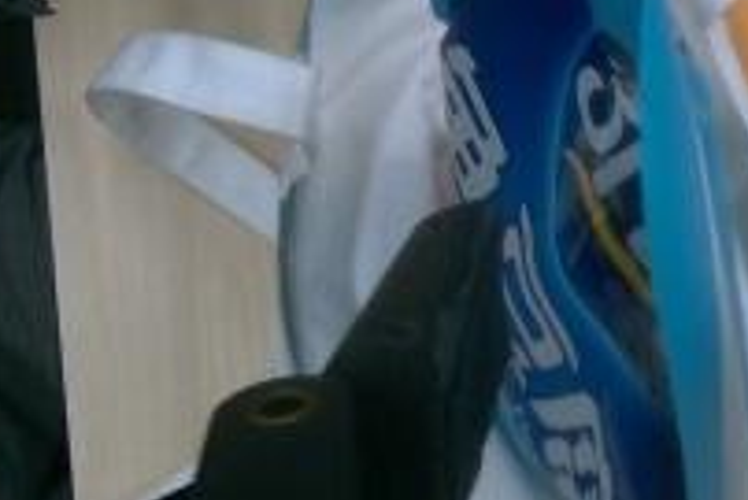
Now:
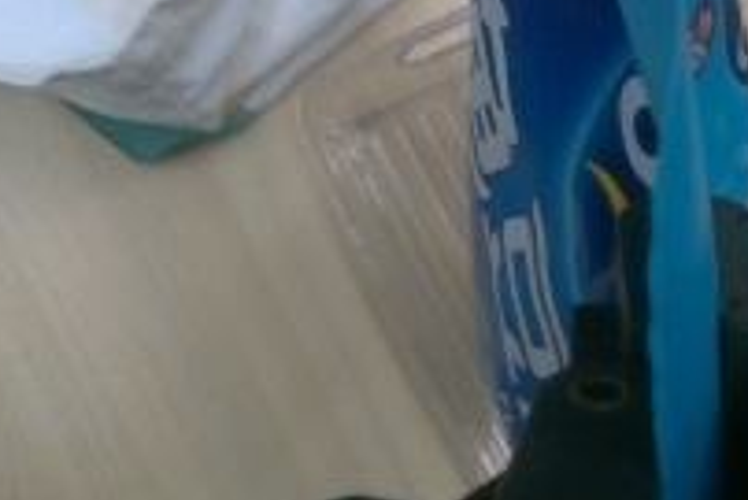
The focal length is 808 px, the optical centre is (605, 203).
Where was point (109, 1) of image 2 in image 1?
out of view
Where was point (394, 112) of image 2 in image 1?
out of view
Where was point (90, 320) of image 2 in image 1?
out of view
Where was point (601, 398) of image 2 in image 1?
on the gripper
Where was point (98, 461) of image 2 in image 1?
out of view
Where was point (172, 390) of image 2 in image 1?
out of view
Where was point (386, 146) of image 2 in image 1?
out of view
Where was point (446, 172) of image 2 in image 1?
out of view
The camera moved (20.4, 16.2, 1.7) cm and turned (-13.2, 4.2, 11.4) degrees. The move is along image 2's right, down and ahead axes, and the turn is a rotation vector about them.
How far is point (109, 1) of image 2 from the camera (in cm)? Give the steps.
In image 1: out of view, so can't triangulate
Estimated depth ≈ 29.7 cm
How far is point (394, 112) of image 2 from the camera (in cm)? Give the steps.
In image 1: out of view, so can't triangulate
Estimated depth ≈ 33.1 cm
